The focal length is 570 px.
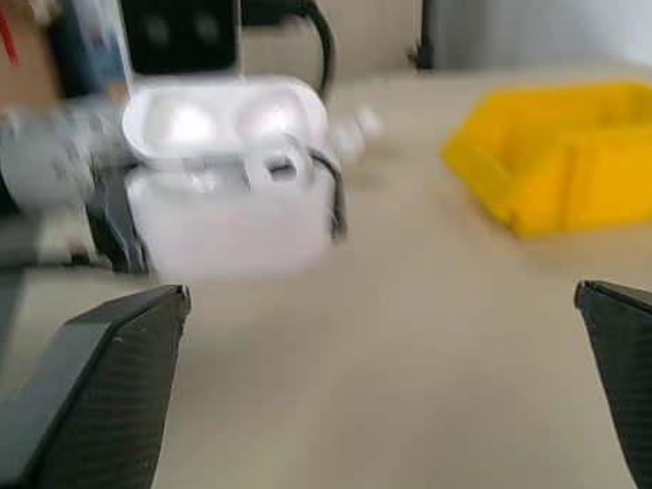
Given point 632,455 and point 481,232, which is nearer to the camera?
point 632,455

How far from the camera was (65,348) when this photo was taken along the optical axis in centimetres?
7.1

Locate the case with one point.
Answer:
(231, 173)

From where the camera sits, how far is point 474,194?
46.8 centimetres

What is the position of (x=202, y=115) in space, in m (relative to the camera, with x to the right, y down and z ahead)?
(-0.041, -0.043, 0.195)

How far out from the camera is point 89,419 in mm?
64

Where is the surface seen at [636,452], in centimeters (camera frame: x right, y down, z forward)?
(4.5, 3.0, 7.8)

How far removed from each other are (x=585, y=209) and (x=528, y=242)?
0.153ft

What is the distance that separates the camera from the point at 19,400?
6.3 cm

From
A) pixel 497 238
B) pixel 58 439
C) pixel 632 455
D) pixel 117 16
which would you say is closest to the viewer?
pixel 58 439

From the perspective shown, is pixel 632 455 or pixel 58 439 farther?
pixel 632 455

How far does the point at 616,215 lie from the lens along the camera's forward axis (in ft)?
1.322

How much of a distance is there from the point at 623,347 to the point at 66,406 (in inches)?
3.02

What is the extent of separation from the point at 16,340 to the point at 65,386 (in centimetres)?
28.9

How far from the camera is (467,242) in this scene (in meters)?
0.398

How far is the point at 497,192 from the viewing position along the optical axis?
407 mm

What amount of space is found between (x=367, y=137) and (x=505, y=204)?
22.8cm

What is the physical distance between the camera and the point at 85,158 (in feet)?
0.907
